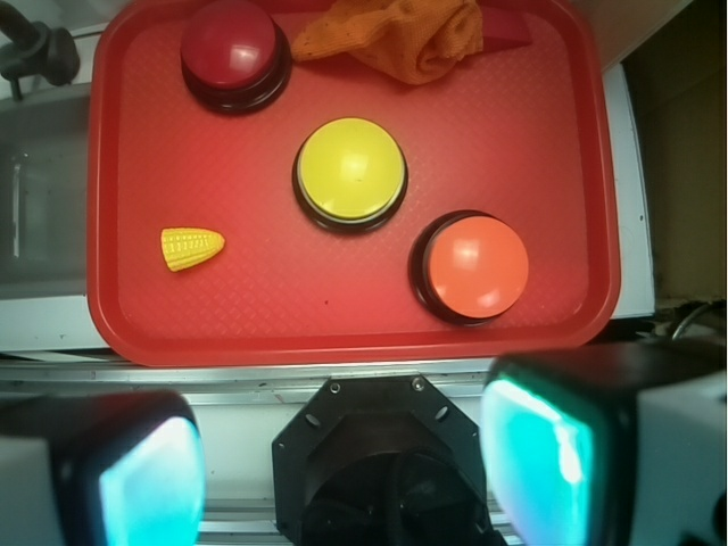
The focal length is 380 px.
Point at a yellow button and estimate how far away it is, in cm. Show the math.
Pixel: (349, 171)
Opposite edges: (350, 117), (350, 232)
Size in the image = 232 - 117 = 115 px
True size ~ 8.1 cm
Distance from the camera = focal length * true size / size in the image = 380 * 8.1 / 115 = 26.8 cm
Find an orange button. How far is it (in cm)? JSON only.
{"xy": [476, 267], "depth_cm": 25.8}
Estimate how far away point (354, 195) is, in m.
0.26
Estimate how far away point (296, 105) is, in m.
0.30
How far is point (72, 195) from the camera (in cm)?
29.4
